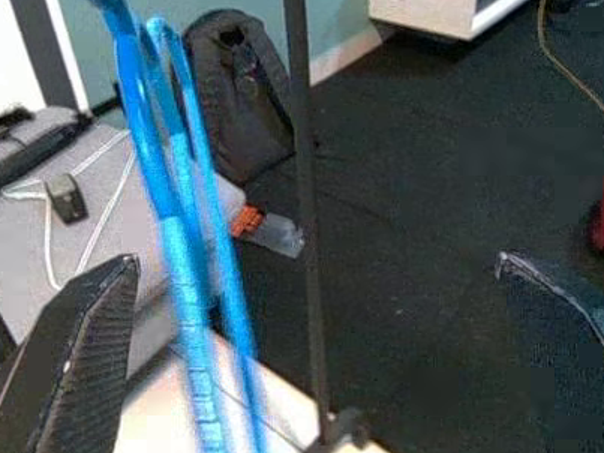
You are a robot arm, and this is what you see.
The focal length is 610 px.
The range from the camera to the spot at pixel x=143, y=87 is 12.8 cm.
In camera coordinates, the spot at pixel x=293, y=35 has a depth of 54.6 cm.
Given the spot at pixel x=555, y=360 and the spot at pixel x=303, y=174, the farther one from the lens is the spot at pixel x=303, y=174.
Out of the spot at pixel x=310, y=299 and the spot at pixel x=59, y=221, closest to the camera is the spot at pixel x=310, y=299.
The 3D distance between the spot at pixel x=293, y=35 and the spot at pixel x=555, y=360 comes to 49.4 cm.
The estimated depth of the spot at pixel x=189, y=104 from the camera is 15.5 cm.
